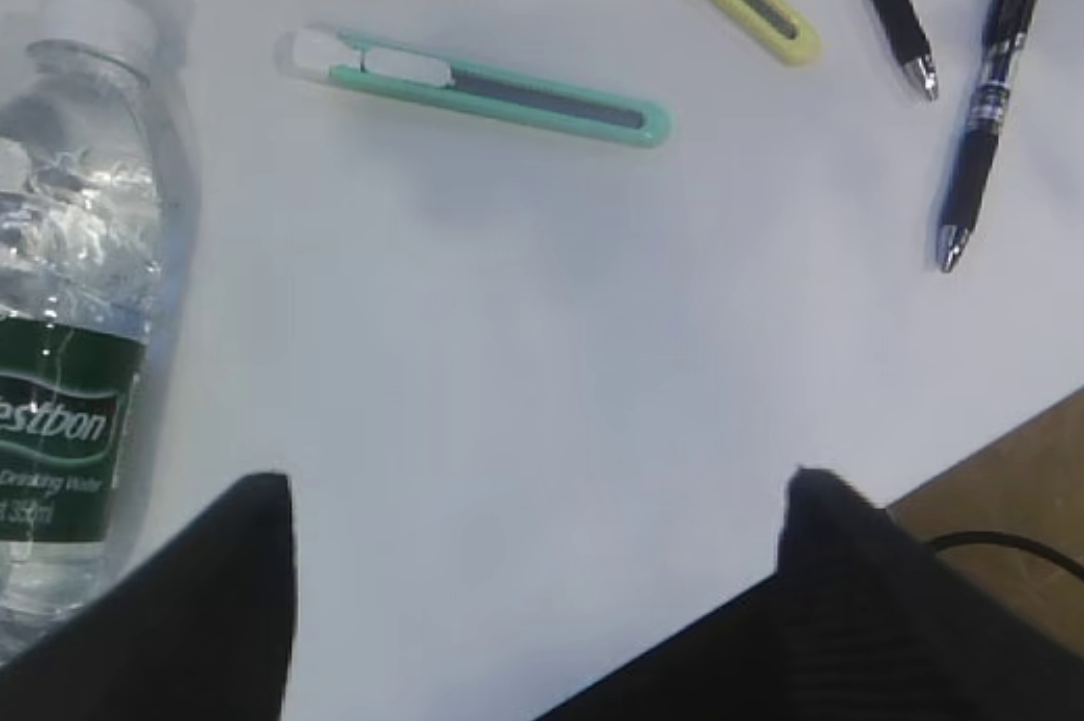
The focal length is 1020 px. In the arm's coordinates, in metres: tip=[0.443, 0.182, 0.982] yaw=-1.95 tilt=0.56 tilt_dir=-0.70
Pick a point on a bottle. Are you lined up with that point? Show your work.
Bottle: at (11, 355)
Where the gripper would land: (401, 475)
Offset right in the image ≈ -0.100 m
Offset up in the image ≈ 0.031 m
Image right, in the arm's axes = (cos(yaw), sin(yaw)) = (cos(-1.95), sin(-1.95)) = (-0.370, -0.929)
Image up, in the arm's axes = (-sin(yaw), cos(yaw)) = (0.929, -0.370)
Move = offset right · image right + offset up · image up = -0.100 · (-0.370, -0.929) + 0.031 · (0.929, -0.370) = (0.066, 0.081) m
Goal = tip + move = (0.443, 0.182) + (0.066, 0.081) = (0.509, 0.263) m
Length of the move = √(0.066² + 0.081²) = 0.104 m
Lined up (within 0.02 m)? 0.104 ≥ 0.02, so no
